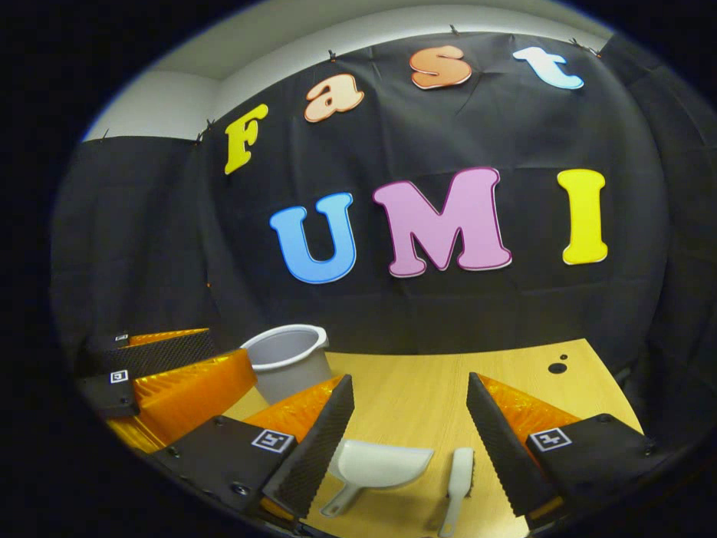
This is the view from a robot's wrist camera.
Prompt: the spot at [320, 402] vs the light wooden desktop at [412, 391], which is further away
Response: light wooden desktop at [412, 391]

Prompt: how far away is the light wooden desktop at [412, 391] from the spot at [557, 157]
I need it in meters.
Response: 0.696

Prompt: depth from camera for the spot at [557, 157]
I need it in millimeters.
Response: 366

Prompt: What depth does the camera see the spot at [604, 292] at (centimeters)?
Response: 37.9

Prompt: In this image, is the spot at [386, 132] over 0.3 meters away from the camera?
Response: Yes.

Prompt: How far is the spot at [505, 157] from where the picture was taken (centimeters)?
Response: 42.5

